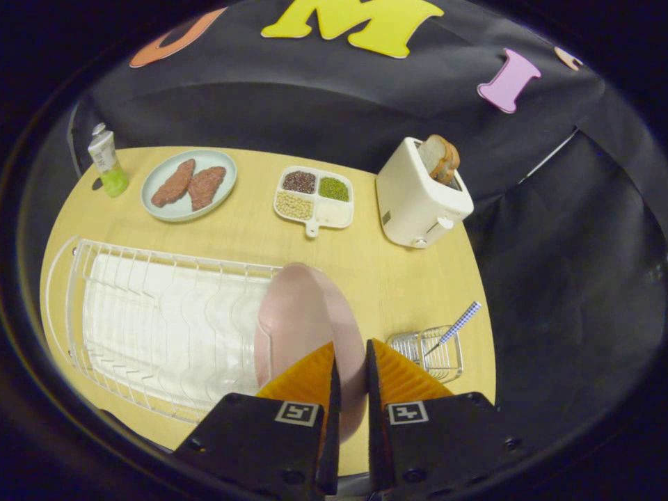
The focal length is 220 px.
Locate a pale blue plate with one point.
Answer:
(186, 209)

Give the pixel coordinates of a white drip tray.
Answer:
(161, 320)

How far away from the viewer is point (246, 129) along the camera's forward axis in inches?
19.42

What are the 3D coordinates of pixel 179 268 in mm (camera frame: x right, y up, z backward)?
(-258, -32, -304)

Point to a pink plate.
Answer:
[297,309]

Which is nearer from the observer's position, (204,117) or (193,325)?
(193,325)

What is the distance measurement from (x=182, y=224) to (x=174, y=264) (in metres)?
0.10

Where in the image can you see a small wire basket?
[438, 355]

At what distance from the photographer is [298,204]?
445mm

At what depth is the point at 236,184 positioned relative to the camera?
447 mm

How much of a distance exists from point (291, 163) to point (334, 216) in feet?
0.73

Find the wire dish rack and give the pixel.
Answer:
(133, 327)

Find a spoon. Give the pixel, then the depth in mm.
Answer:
(457, 325), 261 mm

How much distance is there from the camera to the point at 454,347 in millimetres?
384

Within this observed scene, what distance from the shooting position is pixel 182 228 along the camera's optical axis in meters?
0.35

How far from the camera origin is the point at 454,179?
387mm

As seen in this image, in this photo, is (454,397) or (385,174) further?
(385,174)

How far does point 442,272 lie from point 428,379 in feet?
1.48

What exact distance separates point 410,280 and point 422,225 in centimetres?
13.6

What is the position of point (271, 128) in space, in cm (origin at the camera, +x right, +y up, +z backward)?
(-17.7, 37.7, -50.3)

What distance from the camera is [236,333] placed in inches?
11.43

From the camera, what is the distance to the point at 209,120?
0.43 m

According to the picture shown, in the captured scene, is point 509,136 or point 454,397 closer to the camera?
point 454,397
